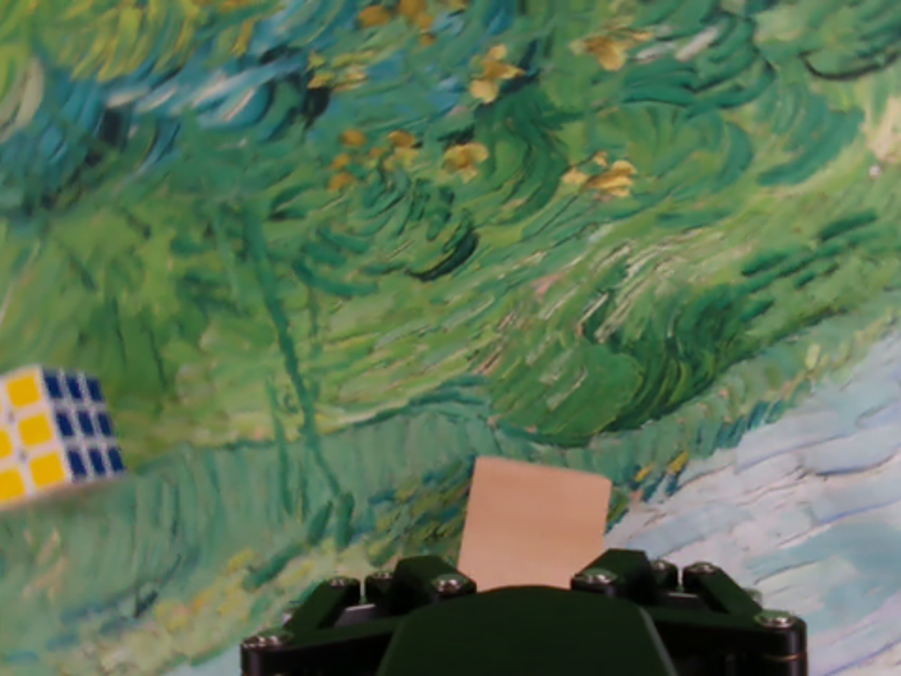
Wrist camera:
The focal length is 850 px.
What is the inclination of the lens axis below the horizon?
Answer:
82 deg
